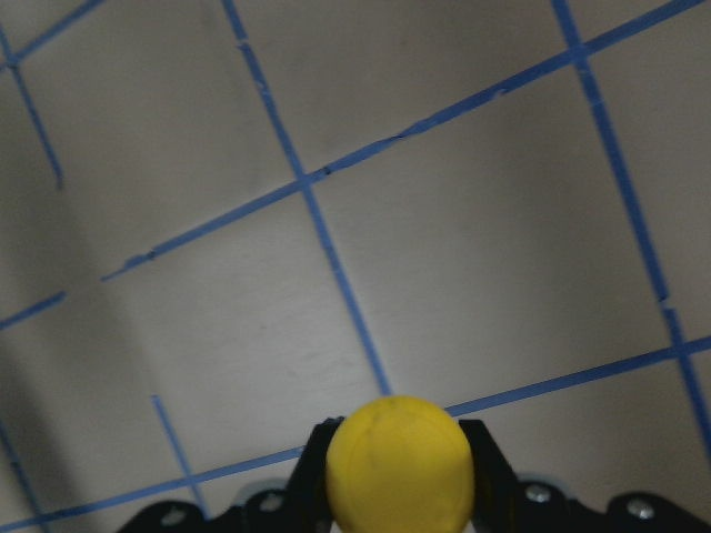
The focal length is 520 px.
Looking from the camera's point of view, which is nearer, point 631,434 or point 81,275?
point 631,434

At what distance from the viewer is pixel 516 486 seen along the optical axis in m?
0.115

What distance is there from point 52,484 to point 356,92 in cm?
58.2

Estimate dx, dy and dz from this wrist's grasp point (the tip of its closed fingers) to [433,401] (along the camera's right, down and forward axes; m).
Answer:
(0.057, 0.064, 0.305)

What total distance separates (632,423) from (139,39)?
0.548 meters

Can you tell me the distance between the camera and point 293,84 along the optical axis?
0.445 meters

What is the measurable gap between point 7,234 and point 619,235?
2.011 feet

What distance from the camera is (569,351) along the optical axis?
1.390 ft

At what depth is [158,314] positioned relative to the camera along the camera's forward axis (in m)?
0.531

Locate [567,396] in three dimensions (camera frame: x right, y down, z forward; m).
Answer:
(0.175, 0.109, 0.431)

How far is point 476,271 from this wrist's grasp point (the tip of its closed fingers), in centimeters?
29.1

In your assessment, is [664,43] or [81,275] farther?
[81,275]

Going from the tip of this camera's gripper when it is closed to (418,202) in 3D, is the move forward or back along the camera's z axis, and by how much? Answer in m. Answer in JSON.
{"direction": "forward", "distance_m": 0.275}

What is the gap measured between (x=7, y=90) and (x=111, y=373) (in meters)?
0.316

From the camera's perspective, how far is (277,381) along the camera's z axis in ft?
1.661

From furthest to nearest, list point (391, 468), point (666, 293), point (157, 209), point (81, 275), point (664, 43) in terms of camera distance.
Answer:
1. point (81, 275)
2. point (157, 209)
3. point (666, 293)
4. point (664, 43)
5. point (391, 468)

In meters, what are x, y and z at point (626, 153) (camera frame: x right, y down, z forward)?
(0.200, -0.084, 0.384)

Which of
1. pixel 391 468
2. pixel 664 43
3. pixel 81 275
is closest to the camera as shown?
pixel 391 468

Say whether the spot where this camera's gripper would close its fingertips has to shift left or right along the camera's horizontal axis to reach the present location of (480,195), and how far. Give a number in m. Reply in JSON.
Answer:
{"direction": "right", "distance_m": 0.088}

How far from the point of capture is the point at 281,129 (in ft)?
1.497

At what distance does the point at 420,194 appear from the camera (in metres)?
0.433

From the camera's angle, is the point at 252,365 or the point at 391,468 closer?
the point at 391,468

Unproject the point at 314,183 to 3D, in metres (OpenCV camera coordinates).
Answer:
(-0.038, -0.073, 0.457)

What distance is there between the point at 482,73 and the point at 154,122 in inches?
11.94

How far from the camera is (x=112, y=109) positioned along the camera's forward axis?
501 millimetres

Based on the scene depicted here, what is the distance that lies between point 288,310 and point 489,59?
0.277 metres

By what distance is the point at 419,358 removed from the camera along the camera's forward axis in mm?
461
